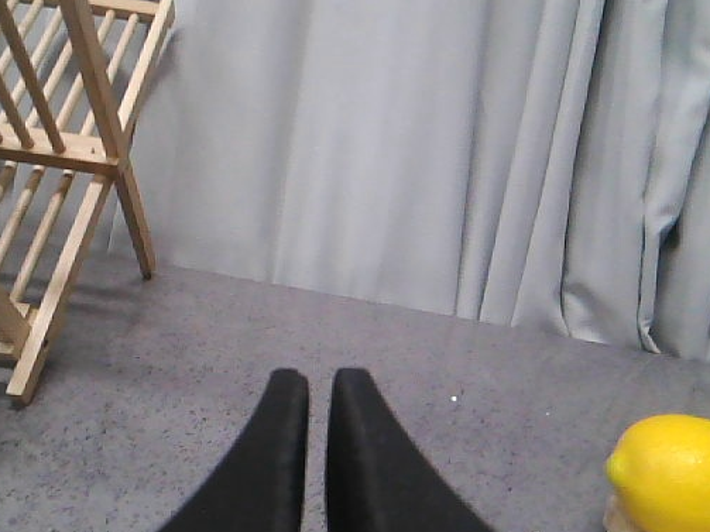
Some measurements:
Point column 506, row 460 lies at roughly 47.2 cm from the camera.
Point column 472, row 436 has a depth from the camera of 49.6 cm.
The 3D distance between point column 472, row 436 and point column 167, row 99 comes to 42.8 cm.
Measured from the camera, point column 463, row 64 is 66.8 cm away.
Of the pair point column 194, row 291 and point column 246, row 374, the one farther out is point column 194, row 291.
